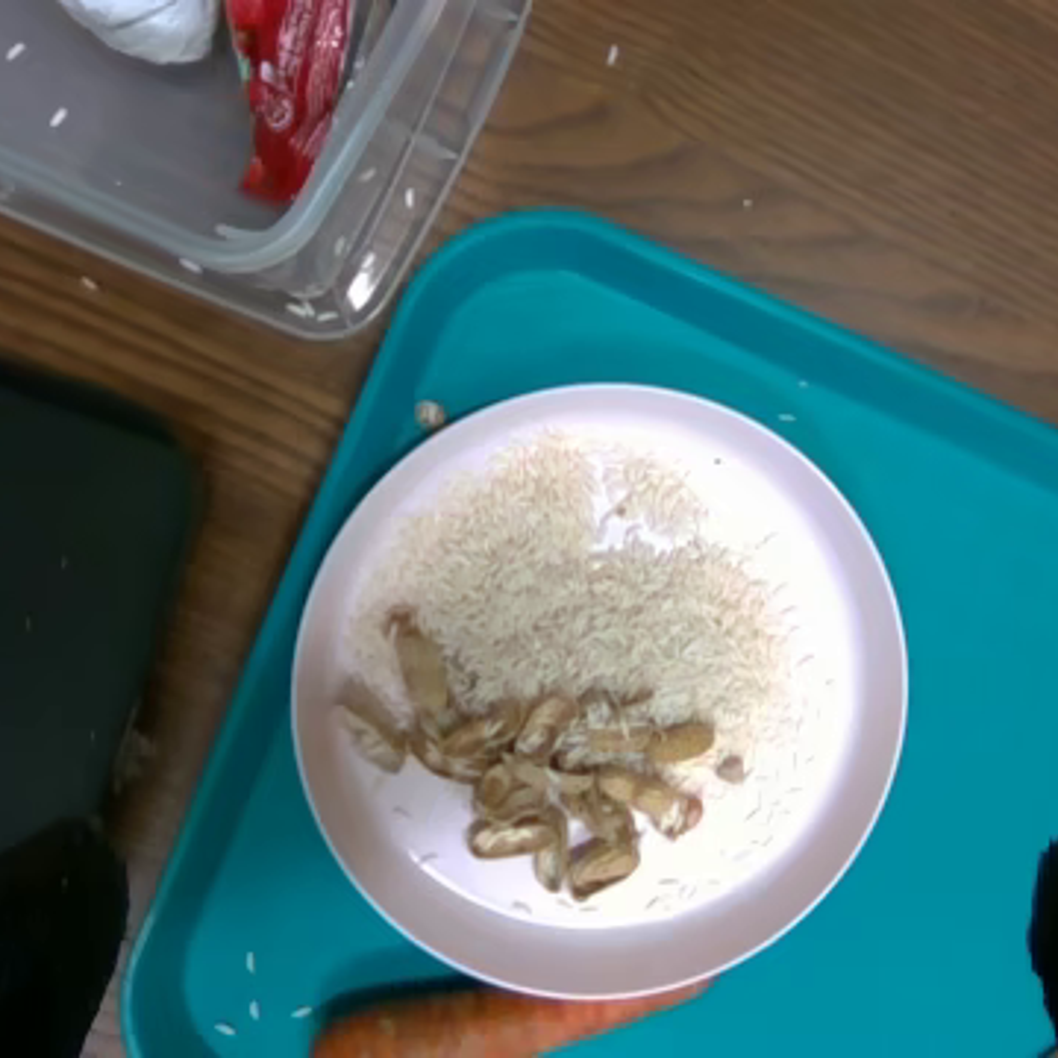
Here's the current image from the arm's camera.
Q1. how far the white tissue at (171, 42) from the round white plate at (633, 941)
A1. 29.5 cm.

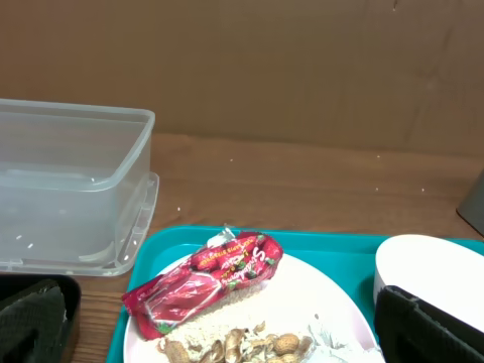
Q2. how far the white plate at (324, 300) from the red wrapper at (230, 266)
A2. 8.8 cm.

